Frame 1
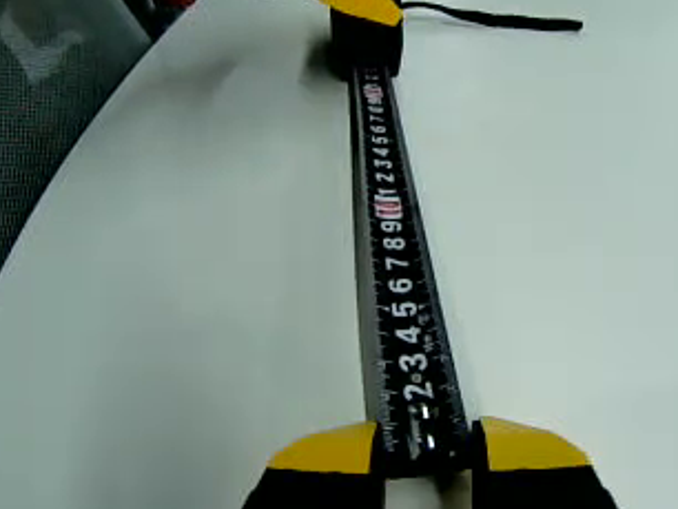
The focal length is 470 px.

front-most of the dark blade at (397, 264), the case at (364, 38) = The dark blade.
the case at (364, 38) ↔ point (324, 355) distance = 19 centimetres.
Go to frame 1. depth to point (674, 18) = 32 centimetres.
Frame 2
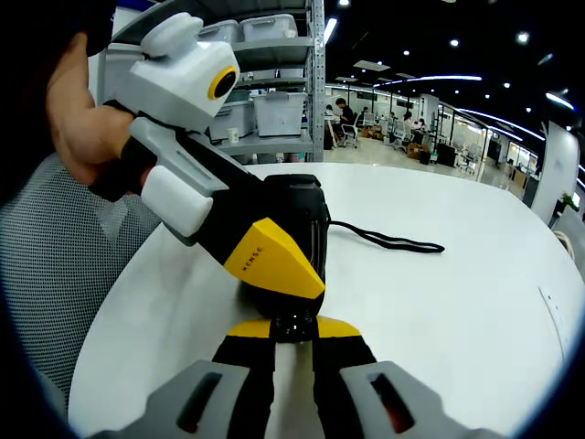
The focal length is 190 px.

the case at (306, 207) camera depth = 11 centimetres.
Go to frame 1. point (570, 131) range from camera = 22 centimetres.
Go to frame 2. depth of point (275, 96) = 87 centimetres.
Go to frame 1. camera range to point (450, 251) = 17 centimetres.
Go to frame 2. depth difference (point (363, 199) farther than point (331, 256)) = 10 centimetres.
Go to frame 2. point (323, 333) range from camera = 8 centimetres.
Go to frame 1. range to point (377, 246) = 16 centimetres.
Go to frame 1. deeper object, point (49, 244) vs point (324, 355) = Point (49, 244).
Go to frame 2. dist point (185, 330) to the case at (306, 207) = 13 centimetres.
